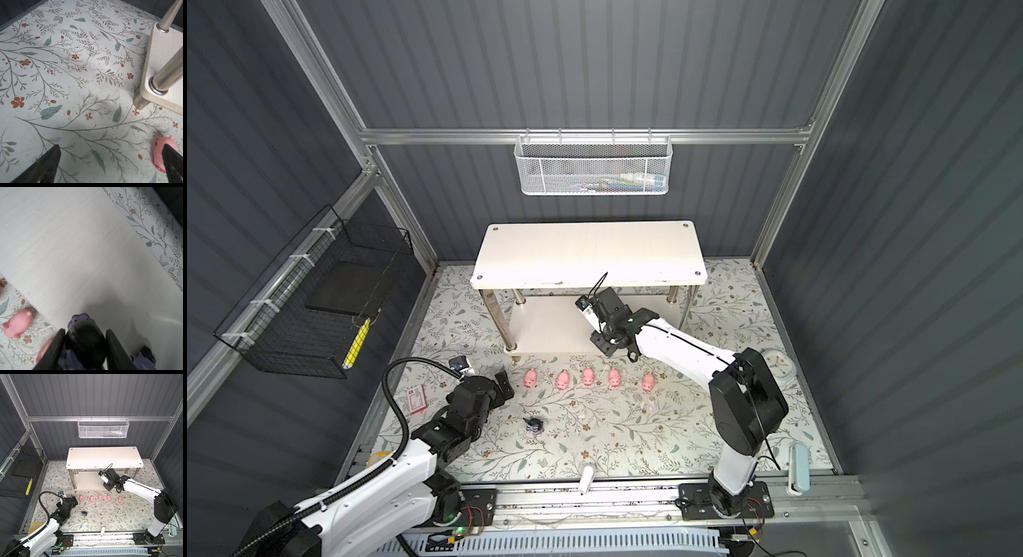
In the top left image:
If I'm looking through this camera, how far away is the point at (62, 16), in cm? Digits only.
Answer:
29.9
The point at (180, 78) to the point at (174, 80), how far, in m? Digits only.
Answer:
0.006
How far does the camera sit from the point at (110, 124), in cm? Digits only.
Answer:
17.2
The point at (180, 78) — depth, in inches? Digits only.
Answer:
4.0
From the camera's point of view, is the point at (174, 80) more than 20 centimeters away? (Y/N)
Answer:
N
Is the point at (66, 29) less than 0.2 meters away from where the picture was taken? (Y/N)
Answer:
N
